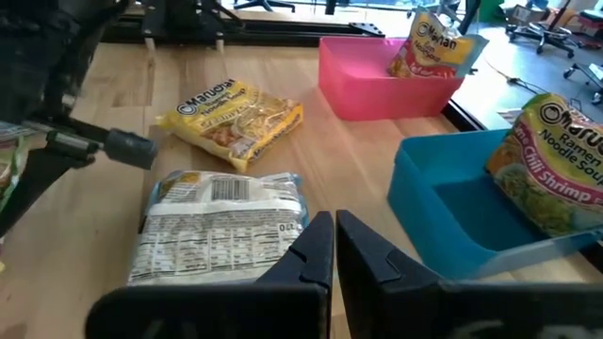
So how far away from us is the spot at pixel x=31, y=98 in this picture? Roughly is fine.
178 mm.
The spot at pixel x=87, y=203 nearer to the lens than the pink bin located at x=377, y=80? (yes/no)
Yes.
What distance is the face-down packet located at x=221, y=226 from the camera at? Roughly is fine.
232 mm.
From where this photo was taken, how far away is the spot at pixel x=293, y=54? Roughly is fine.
545 mm.
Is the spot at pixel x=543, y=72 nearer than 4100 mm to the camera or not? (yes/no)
Yes.
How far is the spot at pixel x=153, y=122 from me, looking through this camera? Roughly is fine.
353 mm.
